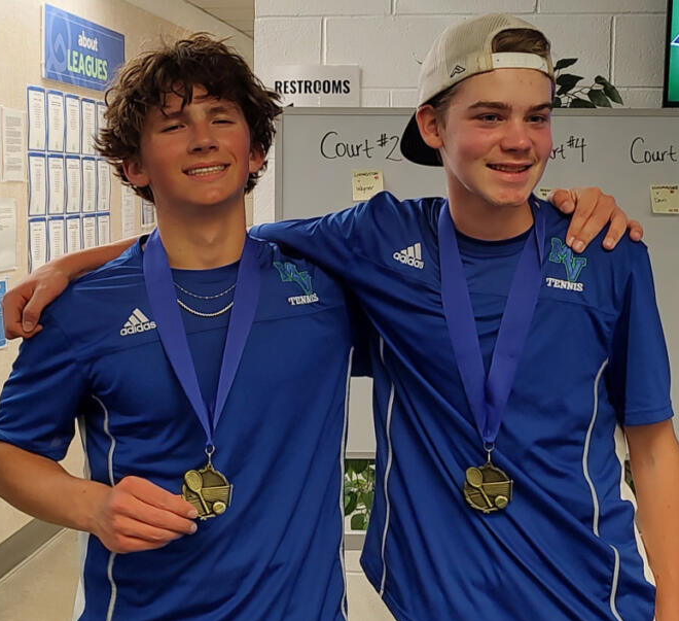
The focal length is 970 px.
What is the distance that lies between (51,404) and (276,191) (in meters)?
1.42

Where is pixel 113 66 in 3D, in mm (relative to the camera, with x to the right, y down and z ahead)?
(-1232, -1331, 5297)

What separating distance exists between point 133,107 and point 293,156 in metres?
1.25

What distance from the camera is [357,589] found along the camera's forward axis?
3196 millimetres

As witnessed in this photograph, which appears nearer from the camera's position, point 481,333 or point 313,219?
point 481,333

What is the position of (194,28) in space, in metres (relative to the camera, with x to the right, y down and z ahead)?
(-1.04, -2.03, 6.99)

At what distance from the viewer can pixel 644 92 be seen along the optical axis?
2980 mm

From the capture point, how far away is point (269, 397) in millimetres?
1370

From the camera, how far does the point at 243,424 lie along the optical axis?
4.42 ft

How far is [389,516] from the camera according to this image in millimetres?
1452

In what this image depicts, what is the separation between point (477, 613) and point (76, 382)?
2.12 ft

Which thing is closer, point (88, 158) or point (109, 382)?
point (109, 382)

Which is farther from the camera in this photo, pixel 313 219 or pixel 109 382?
pixel 313 219

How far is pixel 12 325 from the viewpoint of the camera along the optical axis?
1.38 m

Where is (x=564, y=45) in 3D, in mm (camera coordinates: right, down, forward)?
(694, -816, 2981)

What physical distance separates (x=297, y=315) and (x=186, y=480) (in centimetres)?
30

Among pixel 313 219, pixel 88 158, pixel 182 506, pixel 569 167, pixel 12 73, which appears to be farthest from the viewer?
pixel 88 158

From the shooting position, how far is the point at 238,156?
142 centimetres

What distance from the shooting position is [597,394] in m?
1.39

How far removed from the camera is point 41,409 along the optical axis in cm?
136

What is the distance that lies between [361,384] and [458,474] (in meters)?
1.37

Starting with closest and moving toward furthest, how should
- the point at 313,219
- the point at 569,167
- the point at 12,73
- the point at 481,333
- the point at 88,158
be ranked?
the point at 481,333 < the point at 313,219 < the point at 569,167 < the point at 12,73 < the point at 88,158

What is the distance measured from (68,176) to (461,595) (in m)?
3.79
